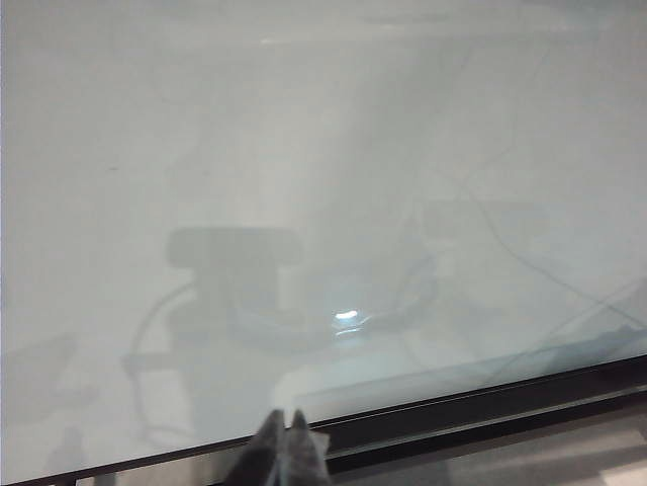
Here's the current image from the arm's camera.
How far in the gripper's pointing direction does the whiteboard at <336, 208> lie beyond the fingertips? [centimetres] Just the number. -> 27.0
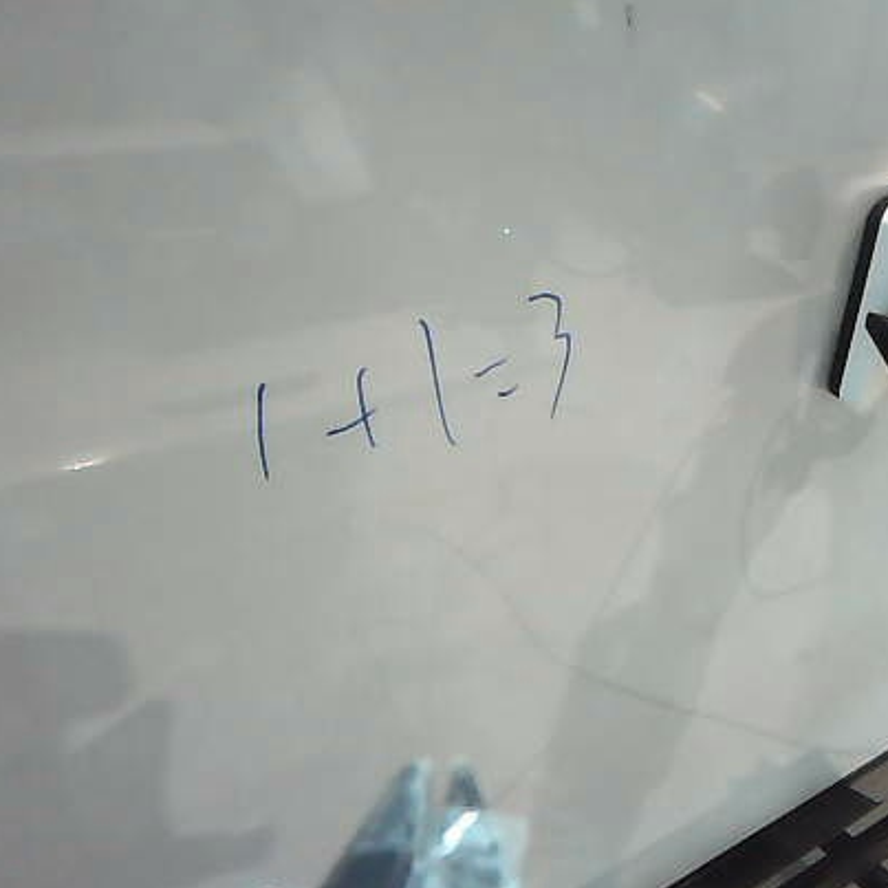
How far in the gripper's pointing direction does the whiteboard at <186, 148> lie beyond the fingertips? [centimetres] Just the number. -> 25.2
